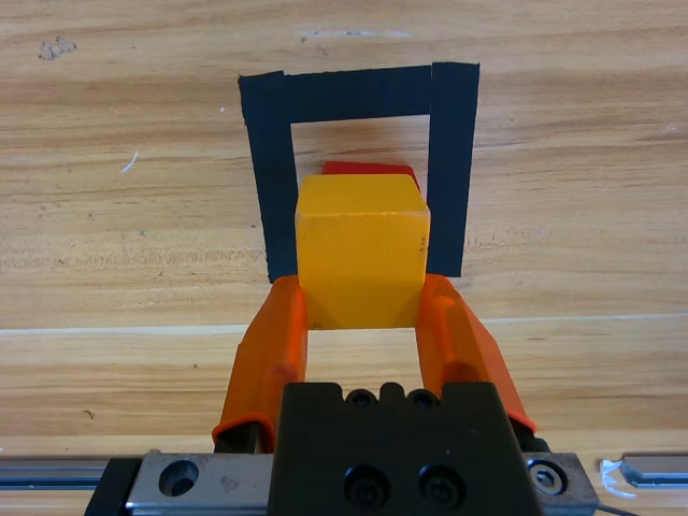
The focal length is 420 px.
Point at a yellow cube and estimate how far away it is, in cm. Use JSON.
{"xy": [360, 253], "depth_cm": 12.8}
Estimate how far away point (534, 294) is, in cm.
22.6
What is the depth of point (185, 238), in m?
0.218
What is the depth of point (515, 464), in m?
0.067
